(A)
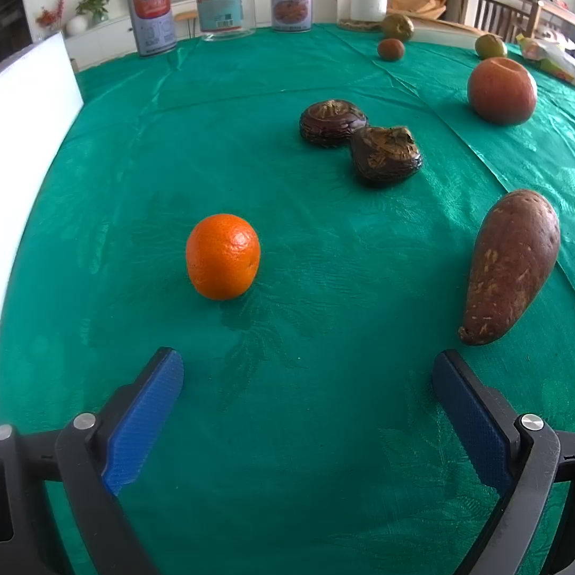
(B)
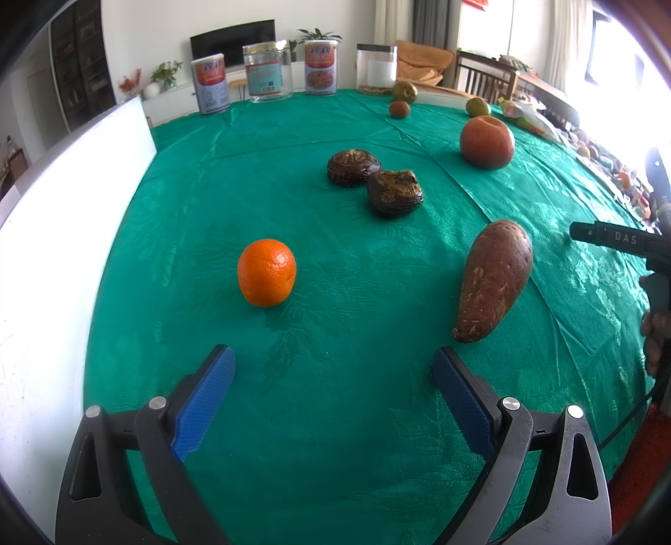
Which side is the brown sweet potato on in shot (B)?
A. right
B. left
A. right
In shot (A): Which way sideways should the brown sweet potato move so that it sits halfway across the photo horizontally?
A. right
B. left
B. left
